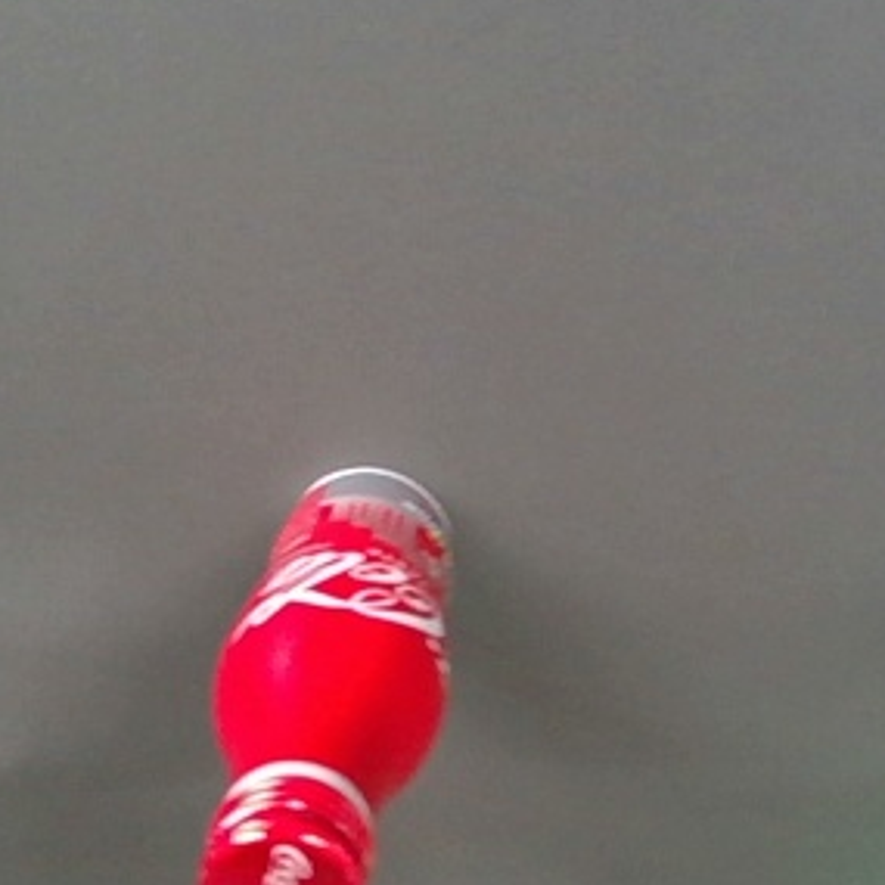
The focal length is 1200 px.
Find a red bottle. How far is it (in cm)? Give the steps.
Pixel: (330, 672)
Opposite edges: (217, 705), (439, 722)
Size in pixels = sqrt((439 - 217)**2 + (722 - 705)**2) = 223 px
Actual size ~ 4.9 cm
Depth = focal length * actual size / size in pixels = 1200 * 4.9 / 223 = 26.4 cm
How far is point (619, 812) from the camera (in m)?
0.410
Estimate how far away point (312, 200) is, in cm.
34.2
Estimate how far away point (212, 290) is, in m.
0.349
